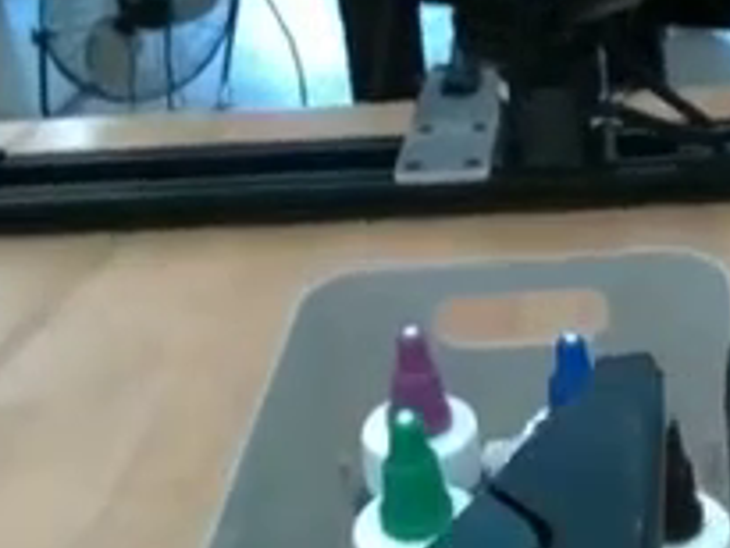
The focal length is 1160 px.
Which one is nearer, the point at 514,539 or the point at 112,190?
the point at 514,539

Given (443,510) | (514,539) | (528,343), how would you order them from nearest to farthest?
1. (514,539)
2. (443,510)
3. (528,343)

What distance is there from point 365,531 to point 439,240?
338mm

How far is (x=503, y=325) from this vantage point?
39.2 centimetres

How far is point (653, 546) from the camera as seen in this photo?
0.244ft

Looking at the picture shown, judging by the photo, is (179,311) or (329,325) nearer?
(329,325)

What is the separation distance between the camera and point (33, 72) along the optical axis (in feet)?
12.01

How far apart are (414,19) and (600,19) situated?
423 millimetres

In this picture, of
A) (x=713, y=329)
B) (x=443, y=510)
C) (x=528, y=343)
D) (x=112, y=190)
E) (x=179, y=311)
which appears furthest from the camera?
(x=112, y=190)

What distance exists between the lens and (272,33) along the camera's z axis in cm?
343.5

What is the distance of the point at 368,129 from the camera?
0.69 meters

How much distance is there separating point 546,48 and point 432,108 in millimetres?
119

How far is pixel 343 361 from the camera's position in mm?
386

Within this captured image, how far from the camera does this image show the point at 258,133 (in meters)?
0.72

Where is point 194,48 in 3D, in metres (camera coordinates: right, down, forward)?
(-0.458, -0.626, 3.270)

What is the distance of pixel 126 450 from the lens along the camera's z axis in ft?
1.51

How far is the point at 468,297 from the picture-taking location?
15.20 inches

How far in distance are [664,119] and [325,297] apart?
0.29m

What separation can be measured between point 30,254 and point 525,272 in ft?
1.07

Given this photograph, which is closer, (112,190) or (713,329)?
(713,329)

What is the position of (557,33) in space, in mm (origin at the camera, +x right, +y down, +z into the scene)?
(95, -119, 559)

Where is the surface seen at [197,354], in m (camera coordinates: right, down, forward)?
(-0.068, 0.033, 0.513)

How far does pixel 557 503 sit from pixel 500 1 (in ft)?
1.69
